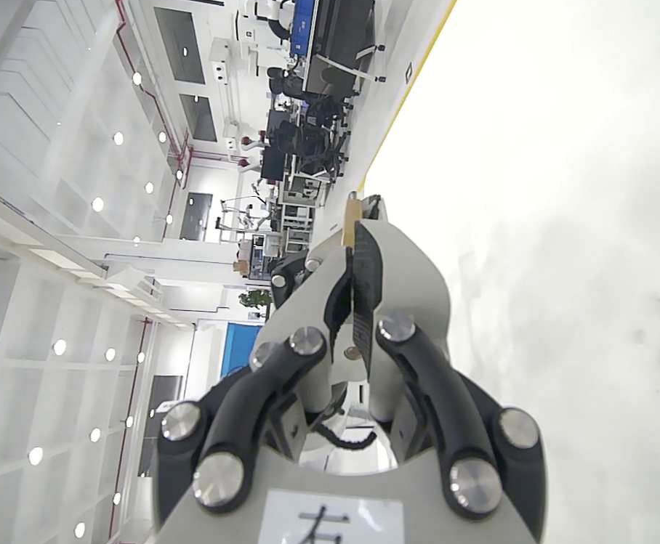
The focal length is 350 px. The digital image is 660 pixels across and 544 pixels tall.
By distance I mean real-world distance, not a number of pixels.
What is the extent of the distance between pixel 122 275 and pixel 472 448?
520.9 cm

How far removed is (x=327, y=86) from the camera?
364.8 centimetres

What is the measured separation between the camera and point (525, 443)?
0.068 m

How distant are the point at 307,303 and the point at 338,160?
16.015 feet

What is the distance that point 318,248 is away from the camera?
197mm

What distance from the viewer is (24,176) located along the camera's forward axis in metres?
3.009

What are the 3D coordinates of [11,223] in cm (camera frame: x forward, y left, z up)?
(275.4, 265.4, 39.6)

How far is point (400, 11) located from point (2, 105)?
338.5 cm

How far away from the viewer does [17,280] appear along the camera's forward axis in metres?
3.455

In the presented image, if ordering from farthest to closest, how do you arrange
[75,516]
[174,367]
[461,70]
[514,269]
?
[174,367] → [75,516] → [461,70] → [514,269]

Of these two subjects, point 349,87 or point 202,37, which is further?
point 202,37

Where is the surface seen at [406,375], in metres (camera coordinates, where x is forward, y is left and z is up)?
(0.082, -0.018, -0.023)

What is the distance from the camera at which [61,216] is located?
3.702 m

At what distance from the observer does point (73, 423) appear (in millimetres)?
4648

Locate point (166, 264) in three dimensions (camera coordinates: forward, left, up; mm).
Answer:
(4727, 2200, 130)

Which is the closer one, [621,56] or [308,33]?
[621,56]

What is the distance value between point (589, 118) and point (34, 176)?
424.3 cm

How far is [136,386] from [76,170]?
385.3 centimetres

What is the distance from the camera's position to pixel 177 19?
4644 millimetres

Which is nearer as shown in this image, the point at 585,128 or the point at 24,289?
the point at 585,128

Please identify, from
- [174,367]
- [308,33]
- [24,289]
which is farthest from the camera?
[174,367]

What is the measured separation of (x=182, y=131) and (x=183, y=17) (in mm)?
1832

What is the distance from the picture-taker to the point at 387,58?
2898mm
